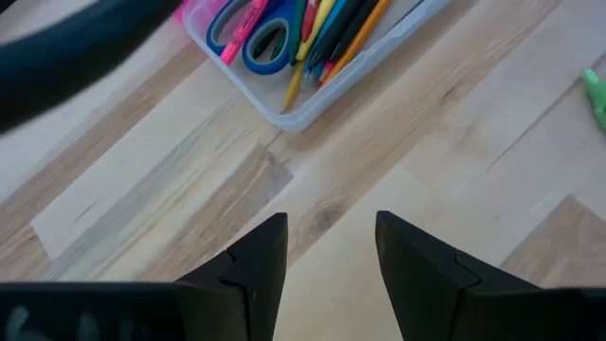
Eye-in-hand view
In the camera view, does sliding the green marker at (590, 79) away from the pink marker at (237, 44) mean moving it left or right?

right

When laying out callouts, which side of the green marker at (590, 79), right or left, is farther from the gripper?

right

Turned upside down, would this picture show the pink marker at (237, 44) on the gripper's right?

yes

